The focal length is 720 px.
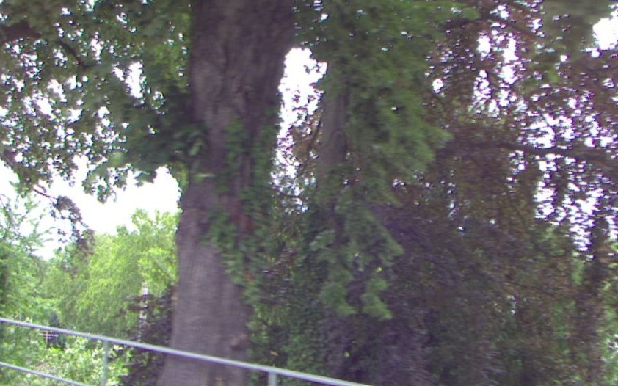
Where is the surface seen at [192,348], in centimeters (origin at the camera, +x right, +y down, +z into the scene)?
(-96, 122, 582)

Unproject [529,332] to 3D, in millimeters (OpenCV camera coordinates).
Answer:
(4517, 2783, 15025)

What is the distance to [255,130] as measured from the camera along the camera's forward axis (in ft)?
20.4

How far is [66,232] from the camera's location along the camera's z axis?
2050cm

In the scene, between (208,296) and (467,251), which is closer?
(208,296)

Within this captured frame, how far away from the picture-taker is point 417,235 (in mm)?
12031

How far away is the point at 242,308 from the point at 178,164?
1258 millimetres

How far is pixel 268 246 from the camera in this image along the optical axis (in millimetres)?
6141

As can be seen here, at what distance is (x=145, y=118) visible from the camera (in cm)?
637

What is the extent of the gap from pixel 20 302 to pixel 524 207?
2518cm

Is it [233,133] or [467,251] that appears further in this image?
[467,251]

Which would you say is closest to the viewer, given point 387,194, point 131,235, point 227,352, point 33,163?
point 227,352

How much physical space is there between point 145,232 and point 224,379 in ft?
238

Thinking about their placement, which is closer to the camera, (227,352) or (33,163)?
(227,352)

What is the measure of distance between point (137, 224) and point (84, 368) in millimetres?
54047

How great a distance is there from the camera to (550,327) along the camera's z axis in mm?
14494

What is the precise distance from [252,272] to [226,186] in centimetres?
72

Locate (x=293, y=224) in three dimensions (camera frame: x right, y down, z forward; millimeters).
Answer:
(-362, 664, 15701)

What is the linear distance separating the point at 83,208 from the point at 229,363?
1600cm

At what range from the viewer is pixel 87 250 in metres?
20.6

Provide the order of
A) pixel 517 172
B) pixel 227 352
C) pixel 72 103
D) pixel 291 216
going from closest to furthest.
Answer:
pixel 227 352 → pixel 72 103 → pixel 517 172 → pixel 291 216

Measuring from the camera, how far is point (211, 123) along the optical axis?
615 centimetres

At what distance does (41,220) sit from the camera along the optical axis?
34.3 meters
